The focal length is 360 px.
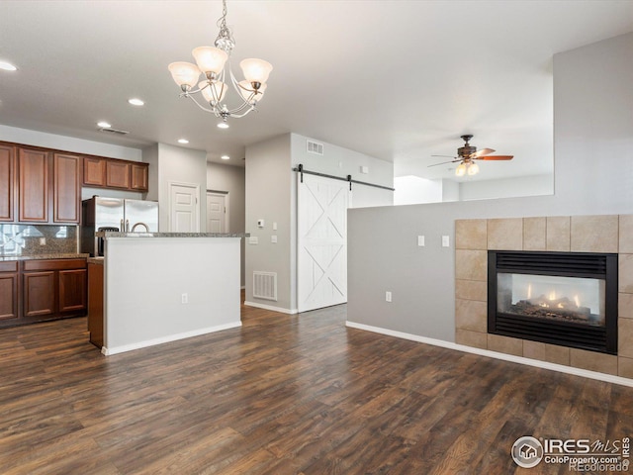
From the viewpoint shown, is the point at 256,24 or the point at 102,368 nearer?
the point at 256,24

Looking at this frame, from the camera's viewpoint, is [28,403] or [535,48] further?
[535,48]

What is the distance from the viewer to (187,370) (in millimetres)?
3215

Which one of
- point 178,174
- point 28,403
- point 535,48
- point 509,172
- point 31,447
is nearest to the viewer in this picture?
point 31,447

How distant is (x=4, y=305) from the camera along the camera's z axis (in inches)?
188

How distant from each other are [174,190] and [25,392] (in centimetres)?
417

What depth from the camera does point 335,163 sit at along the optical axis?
6469 millimetres

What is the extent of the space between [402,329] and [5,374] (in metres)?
3.93

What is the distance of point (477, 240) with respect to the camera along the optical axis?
3.70m

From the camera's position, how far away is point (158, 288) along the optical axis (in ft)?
13.2

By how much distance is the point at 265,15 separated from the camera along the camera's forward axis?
2633 millimetres

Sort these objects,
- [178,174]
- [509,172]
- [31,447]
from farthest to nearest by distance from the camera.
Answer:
[509,172]
[178,174]
[31,447]

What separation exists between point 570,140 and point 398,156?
441cm

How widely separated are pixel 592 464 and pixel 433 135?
16.3 feet

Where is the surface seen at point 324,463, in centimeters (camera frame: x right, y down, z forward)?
(4, 121, 191)

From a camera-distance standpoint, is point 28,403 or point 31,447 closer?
point 31,447

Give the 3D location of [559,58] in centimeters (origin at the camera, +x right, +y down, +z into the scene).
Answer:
(219, -161, 322)

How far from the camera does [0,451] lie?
2016 mm

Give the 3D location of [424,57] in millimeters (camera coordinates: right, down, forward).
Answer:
(997, -1652, 3285)

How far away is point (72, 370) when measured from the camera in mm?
3213

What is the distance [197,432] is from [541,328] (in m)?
3.07

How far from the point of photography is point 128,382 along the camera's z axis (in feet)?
9.69

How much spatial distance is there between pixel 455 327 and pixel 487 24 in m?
2.83
